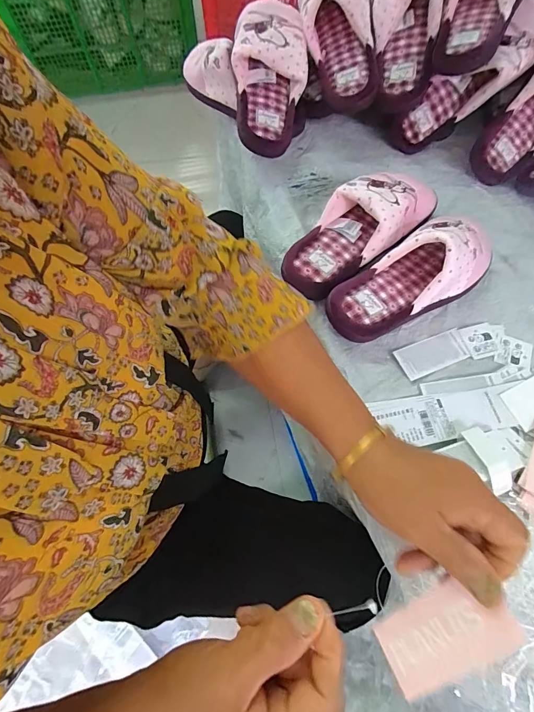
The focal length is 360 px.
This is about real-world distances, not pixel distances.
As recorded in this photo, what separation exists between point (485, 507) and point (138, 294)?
0.929 feet

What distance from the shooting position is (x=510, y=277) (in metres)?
0.460

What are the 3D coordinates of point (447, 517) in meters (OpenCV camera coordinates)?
(0.117, 0.104, 0.231)

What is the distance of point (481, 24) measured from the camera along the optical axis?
447 millimetres

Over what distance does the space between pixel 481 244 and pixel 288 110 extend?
1.047ft

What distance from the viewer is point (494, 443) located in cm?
34.7

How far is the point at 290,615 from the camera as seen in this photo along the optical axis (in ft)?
0.693

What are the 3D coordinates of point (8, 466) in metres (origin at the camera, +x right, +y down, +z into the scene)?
(-0.128, 0.055, 0.182)

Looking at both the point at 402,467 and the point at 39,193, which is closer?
the point at 39,193

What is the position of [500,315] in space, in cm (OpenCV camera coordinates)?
(28.6, -5.0, 43.1)

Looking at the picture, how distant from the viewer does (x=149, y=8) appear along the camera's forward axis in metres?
1.150

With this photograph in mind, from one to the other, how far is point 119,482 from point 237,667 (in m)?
0.129

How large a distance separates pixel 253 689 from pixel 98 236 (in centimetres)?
27.1

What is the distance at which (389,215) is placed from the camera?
0.402 m

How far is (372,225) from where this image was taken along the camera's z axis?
45.8 centimetres

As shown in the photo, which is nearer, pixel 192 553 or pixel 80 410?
pixel 80 410

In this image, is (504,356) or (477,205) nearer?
(504,356)

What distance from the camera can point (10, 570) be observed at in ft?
0.615

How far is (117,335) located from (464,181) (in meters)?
0.547

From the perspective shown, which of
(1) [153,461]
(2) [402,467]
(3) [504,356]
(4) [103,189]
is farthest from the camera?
(3) [504,356]

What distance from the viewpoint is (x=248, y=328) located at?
11.07 inches

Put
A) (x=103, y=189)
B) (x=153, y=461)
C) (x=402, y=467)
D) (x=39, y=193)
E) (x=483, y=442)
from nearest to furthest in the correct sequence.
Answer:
1. (x=39, y=193)
2. (x=103, y=189)
3. (x=402, y=467)
4. (x=153, y=461)
5. (x=483, y=442)

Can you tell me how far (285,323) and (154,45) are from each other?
1.491 m
